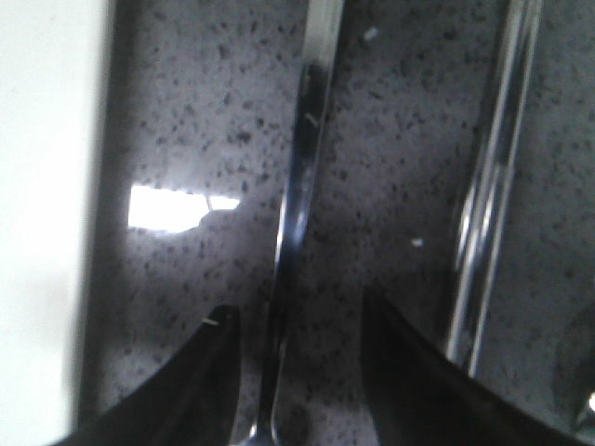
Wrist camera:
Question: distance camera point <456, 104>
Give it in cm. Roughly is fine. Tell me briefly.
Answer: That's 12 cm.

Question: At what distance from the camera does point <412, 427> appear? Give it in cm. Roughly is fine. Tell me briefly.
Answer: 8 cm from the camera.

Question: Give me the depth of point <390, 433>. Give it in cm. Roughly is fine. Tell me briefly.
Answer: Around 9 cm.

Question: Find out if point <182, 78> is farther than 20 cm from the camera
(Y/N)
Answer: N

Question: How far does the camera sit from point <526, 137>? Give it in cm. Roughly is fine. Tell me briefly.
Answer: Somewhere near 12 cm.

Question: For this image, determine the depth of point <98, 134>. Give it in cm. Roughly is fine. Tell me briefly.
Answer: I'd say 12 cm.

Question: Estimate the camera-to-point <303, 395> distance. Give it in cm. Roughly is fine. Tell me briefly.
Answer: The camera is 13 cm from point <303, 395>.

